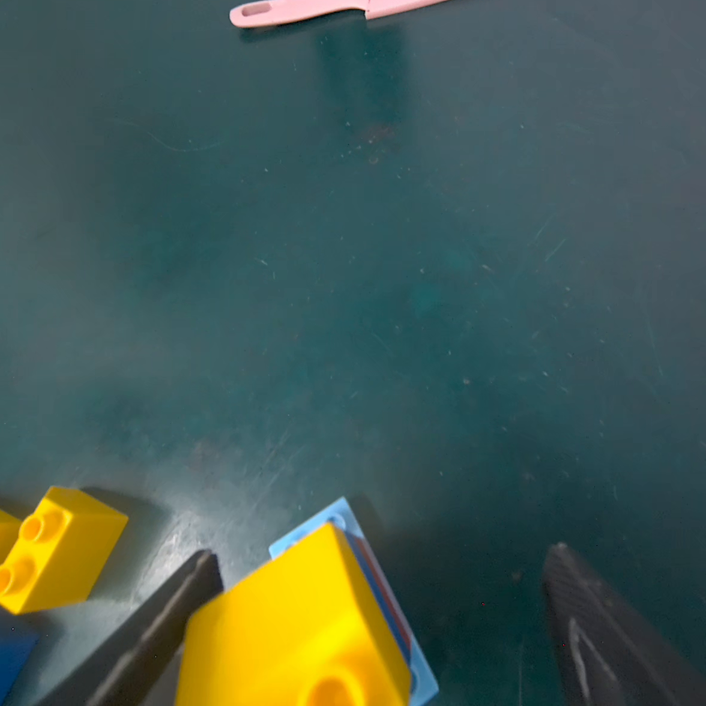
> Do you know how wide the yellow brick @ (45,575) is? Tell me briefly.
Approximately 33mm.
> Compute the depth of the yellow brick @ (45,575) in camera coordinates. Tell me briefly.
Roughly 147mm.
